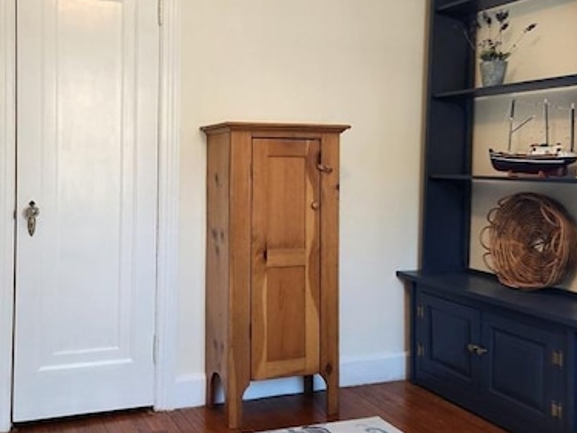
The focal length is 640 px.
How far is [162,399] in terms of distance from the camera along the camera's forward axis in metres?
2.98

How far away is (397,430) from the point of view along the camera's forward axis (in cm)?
287

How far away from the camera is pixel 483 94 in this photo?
3.23 m

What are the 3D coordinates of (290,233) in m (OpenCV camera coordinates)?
(0.01, 0.07, 2.89)

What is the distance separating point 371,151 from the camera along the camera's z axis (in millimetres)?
3449

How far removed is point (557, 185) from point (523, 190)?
0.21 m

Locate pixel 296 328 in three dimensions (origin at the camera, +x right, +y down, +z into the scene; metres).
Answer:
(0.03, 0.51, 2.93)

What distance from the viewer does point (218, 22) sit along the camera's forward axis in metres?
3.01

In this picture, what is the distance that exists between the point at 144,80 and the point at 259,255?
3.14 ft

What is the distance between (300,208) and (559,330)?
1145 mm

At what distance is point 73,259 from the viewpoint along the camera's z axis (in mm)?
2790

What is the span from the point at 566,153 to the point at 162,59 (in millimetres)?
1838

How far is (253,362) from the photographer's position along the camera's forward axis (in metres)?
2.85

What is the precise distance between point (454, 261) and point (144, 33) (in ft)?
6.73

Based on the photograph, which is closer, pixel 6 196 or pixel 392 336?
pixel 6 196

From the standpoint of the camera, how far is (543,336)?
271 centimetres

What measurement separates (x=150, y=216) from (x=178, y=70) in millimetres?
696

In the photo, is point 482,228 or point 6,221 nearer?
point 6,221

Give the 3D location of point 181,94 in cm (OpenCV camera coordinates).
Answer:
(-51, -57, 294)

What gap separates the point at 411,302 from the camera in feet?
11.6

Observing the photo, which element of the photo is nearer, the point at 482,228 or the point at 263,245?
the point at 263,245
